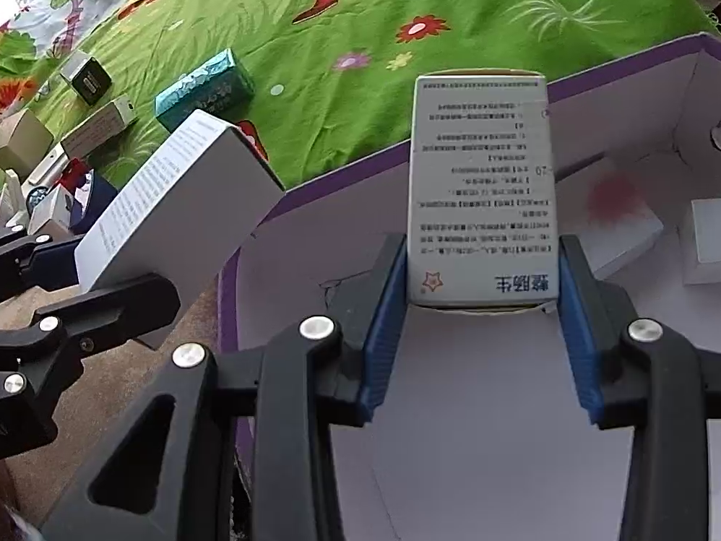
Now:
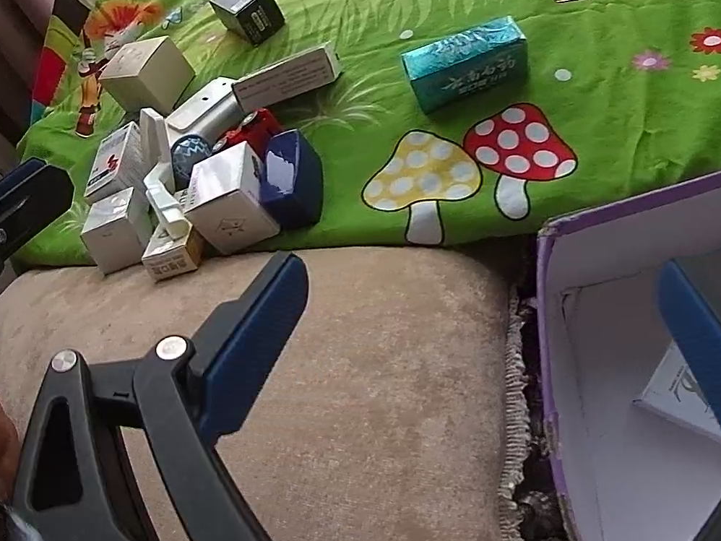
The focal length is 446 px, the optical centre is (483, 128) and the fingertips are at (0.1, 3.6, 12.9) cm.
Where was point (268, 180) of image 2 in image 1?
[74, 211]
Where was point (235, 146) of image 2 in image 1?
[54, 188]
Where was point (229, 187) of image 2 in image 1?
[46, 219]
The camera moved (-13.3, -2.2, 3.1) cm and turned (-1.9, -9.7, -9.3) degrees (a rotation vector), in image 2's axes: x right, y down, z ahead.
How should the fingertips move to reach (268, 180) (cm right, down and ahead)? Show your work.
Same point in image 1: (74, 211)
Lens distortion: too large to triangulate
Estimated depth: about 21.9 cm
Right of the camera: about -11.6 cm
Down from the camera: about 2.8 cm
Offset = (right, down, depth) - fingertips = (-11.6, 2.8, 21.9) - (0.1, 3.6, 12.9) = (-11.7, -0.8, 9.0) cm
Between the fingers? no
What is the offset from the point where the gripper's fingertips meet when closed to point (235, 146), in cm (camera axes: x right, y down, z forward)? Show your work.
Same point in image 1: (54, 188)
Lens distortion: too large to triangulate
Estimated depth: about 22.3 cm
Right of the camera: about -14.0 cm
Down from the camera: about 1.0 cm
Offset = (right, down, depth) - fingertips = (-14.0, 1.0, 22.3) - (0.1, 3.6, 12.9) = (-14.1, -2.6, 9.4) cm
Between the fingers? no
